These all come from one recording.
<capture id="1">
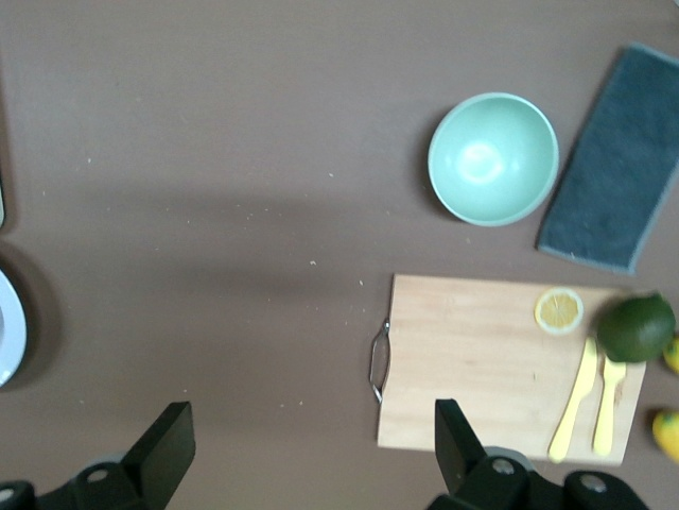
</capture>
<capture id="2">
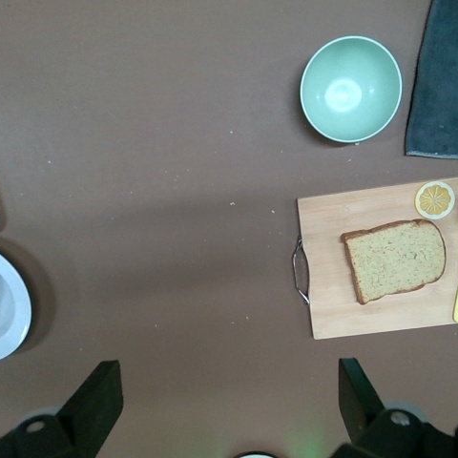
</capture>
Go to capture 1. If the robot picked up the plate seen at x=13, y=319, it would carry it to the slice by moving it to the right in the frame.
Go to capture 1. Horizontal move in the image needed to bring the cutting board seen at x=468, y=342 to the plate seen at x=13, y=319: left.
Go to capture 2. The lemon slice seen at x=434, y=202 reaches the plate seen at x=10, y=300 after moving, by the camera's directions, 27 inches to the left, 6 inches down and 2 inches forward.
